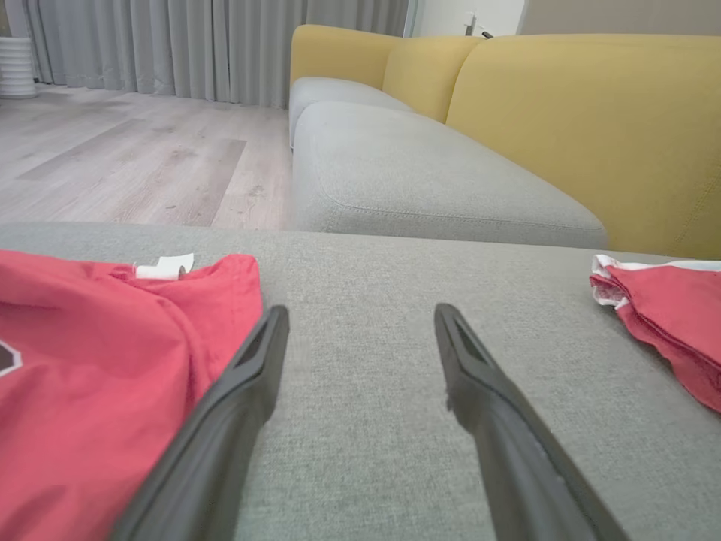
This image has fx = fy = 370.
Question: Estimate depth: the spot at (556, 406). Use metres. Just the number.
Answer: 0.2

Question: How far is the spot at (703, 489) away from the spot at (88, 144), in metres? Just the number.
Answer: 2.2

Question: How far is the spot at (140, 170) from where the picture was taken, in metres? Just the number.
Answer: 1.5

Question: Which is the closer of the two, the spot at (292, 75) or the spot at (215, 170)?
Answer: spot at (215, 170)

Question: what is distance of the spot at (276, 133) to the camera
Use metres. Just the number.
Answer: 2.4

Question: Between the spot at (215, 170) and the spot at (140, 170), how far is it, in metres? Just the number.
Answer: 0.3

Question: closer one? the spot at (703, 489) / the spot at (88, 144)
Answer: spot at (703, 489)

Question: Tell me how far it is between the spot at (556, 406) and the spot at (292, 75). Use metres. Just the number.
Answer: 3.0

